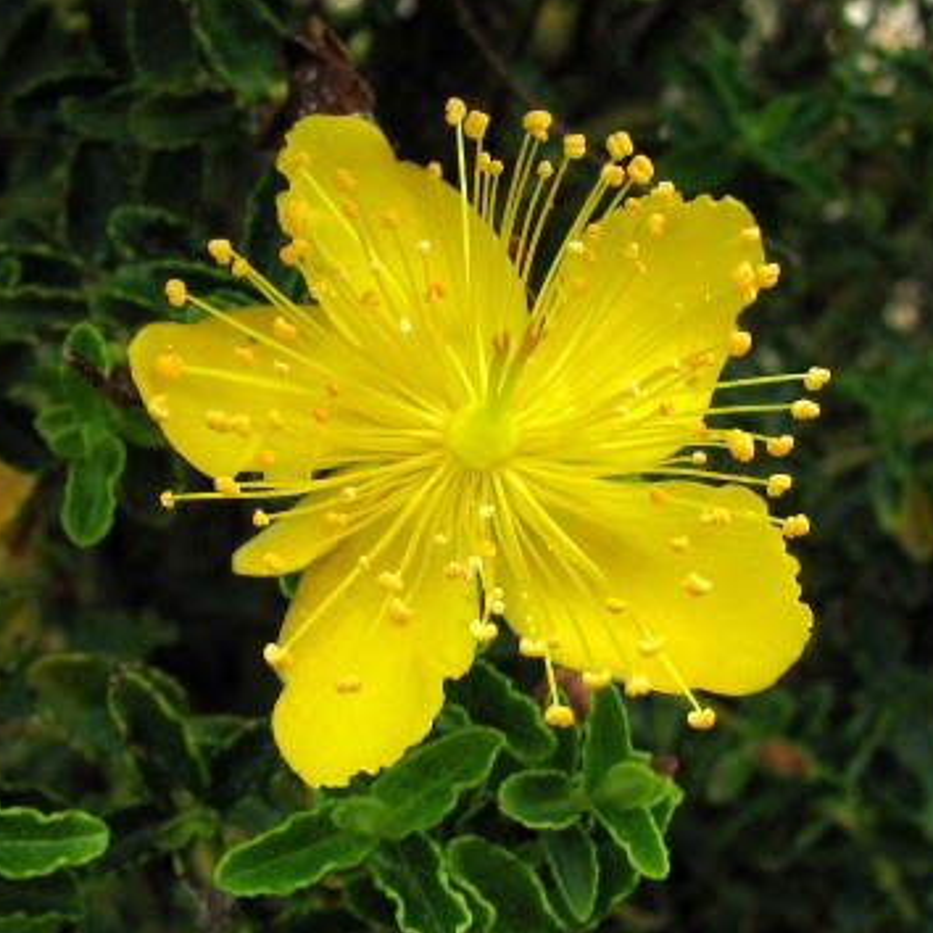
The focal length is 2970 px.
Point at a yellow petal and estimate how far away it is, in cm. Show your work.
Pixel: (665, 586)
Endpoints: (509, 567), (813, 615)
Size in pixels = √((813 − 509)² + (615 − 567)²) = 308 px
True size ≈ 1.5 cm
Depth = focal length × true size ÷ size in pixels = 2970 × 1.5 ÷ 308 = 14.5 cm
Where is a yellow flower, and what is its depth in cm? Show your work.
Pixel: (488, 433)
Endpoints: (177, 280), (810, 623)
Size in pixels = √((810 − 177)² + (623 − 280)²) = 720 px
True size ≈ 3.6 cm
Depth = focal length × true size ÷ size in pixels = 2970 × 3.6 ÷ 720 = 14.8 cm
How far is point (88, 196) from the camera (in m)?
0.168
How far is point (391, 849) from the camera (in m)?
0.138
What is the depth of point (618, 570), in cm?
14.8
